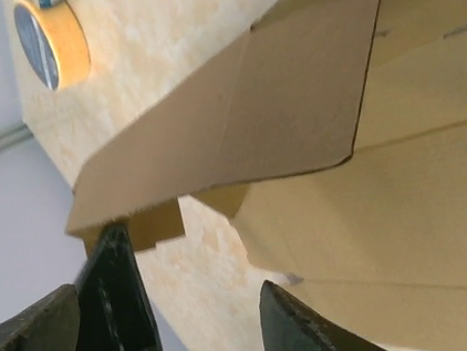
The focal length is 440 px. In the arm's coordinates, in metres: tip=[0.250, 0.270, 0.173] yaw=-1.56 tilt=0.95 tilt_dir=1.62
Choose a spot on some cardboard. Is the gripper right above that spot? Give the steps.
Cardboard: pixel (406, 240)
Going straight down, the gripper lands at: (439, 127)
Gap right in the image ≈ 0.017 m (measured parallel to the ground, though from here the point appears left of the landing spot)
Gap up in the image ≈ -0.072 m
Image right, in the arm's axes = (cos(yaw), sin(yaw)) = (cos(-1.56), sin(-1.56)) = (0.011, -1.000)
Image up, in the arm's axes = (-sin(yaw), cos(yaw)) = (1.000, 0.011)
Move = gap right · image right + gap up · image up = 0.017 · (0.011, -1.000) + (-0.072) · (1.000, 0.011) = (-0.072, -0.018) m
Target = tip + move = (0.250, 0.270) + (-0.072, -0.018) = (0.178, 0.252) m
Length of the move = √((-0.072)² + (-0.018)²) = 0.074 m
Lined up (within 0.02 m)? 0.074 ≥ 0.02, so no
